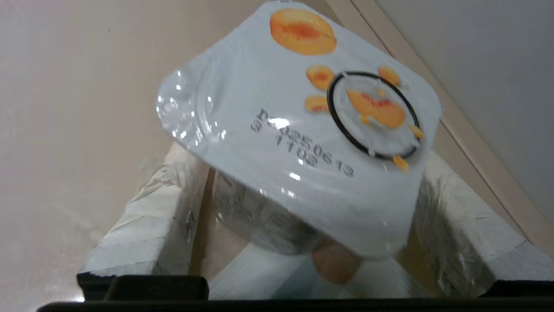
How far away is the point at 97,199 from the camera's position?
0.346 ft

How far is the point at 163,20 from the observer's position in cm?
15.3

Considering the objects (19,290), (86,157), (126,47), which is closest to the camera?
(19,290)

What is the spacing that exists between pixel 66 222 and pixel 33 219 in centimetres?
1.1

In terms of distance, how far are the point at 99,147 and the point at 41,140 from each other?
21mm

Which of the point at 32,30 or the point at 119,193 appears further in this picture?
the point at 32,30

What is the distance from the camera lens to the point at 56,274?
9.3 cm

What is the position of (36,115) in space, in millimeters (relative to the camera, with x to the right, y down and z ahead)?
(-99, -18, 116)

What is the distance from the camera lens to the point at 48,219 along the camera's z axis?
10.0cm

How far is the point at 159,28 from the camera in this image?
14.9cm

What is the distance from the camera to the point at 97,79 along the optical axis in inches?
5.06

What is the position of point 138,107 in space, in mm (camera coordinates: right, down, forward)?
(-62, -23, 126)

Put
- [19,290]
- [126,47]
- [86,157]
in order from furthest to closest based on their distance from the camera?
[126,47], [86,157], [19,290]

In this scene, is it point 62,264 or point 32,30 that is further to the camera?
point 32,30

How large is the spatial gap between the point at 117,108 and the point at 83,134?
18 mm

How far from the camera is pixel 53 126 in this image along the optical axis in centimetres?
11.5

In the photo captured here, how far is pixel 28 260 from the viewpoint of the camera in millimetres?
93

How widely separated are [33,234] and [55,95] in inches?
2.36

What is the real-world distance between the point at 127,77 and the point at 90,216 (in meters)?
0.066

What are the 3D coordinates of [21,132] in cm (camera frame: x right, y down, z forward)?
(-10.1, -1.0, 11.1)

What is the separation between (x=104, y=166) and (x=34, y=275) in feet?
0.137

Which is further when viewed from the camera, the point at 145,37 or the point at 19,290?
the point at 145,37

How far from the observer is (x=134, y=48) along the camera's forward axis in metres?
0.140
